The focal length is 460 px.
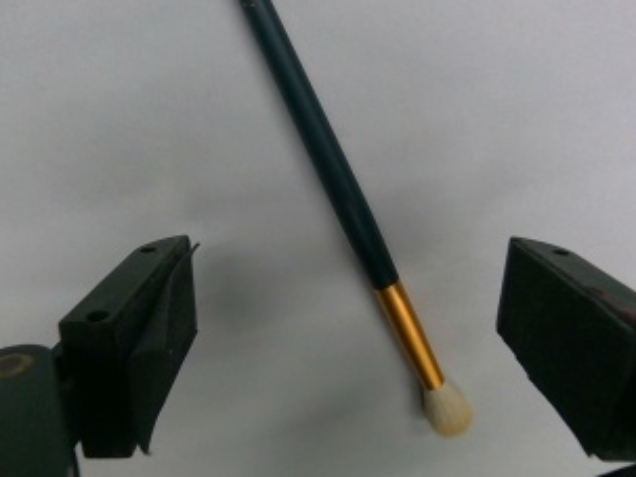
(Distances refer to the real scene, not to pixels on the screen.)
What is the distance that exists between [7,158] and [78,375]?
67mm

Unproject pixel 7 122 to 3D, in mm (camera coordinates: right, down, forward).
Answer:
(-70, -26, 100)

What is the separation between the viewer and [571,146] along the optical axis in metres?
0.122

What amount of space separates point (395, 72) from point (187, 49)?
4.9cm

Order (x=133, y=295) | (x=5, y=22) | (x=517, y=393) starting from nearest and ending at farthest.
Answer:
(x=133, y=295) → (x=5, y=22) → (x=517, y=393)

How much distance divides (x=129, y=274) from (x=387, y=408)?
3.62 inches

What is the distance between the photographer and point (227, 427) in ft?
0.424

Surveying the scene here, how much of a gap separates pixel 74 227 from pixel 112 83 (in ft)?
0.117

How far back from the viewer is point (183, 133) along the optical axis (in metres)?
0.107

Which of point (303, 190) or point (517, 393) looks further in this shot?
point (517, 393)

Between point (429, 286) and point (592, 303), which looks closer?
point (592, 303)

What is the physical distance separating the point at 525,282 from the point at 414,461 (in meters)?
0.082

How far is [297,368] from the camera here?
0.419ft

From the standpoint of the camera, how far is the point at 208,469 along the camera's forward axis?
0.132 metres

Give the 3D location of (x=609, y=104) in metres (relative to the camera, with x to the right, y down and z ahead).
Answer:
(0.076, -0.035, 0.121)

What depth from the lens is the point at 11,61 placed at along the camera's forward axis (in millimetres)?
97

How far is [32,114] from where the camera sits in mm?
100

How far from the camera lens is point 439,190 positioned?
4.72 inches

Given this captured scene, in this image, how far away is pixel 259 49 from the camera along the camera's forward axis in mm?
104

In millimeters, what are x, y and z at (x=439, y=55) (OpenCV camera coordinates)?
(29, -44, 111)

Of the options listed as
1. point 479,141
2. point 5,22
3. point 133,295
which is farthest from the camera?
point 479,141

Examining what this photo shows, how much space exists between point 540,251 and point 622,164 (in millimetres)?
61

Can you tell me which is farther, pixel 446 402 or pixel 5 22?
pixel 446 402
